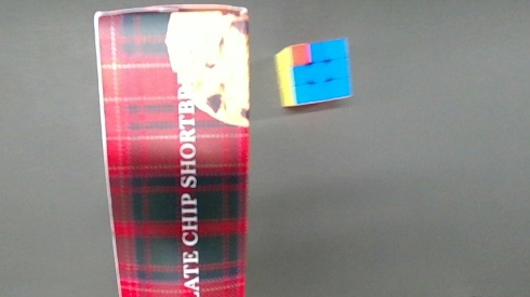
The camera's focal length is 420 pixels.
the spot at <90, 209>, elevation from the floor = 0.0 cm
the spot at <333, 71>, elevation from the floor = 4.1 cm
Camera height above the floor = 46.9 cm
